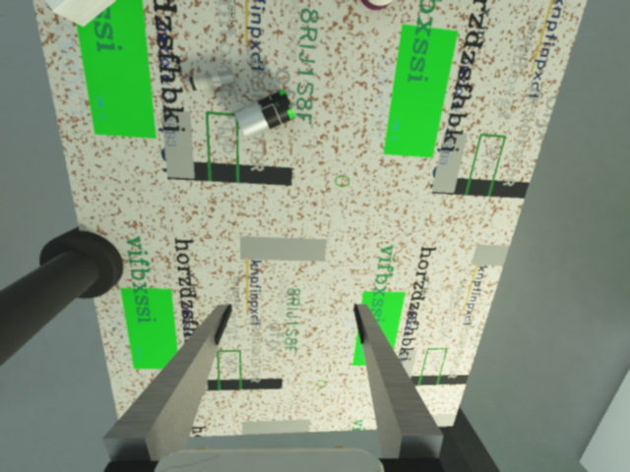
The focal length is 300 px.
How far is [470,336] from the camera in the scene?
509mm

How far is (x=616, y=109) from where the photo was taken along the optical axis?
1.071 meters

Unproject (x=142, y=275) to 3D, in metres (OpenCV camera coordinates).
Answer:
(-0.237, 0.055, 0.413)

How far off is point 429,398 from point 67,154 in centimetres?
66.5

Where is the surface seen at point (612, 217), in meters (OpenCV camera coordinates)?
(1.212, -0.074, 1.225)

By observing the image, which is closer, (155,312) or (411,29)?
(411,29)

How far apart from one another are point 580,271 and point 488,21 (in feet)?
4.613

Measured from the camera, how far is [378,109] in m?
0.369

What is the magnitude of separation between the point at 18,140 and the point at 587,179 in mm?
1966

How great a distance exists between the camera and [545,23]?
35.4 centimetres

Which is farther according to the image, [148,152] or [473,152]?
[473,152]

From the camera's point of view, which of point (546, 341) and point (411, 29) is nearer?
point (411, 29)

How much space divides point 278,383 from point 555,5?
636 mm

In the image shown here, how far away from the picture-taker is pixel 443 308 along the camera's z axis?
1.583ft

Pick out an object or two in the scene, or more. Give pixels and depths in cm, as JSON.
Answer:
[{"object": "battery", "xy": [265, 114], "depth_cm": 32.8}]

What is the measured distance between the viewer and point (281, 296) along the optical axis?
446 millimetres

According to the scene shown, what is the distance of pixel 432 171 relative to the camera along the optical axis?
1.321 feet

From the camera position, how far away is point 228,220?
0.398 metres
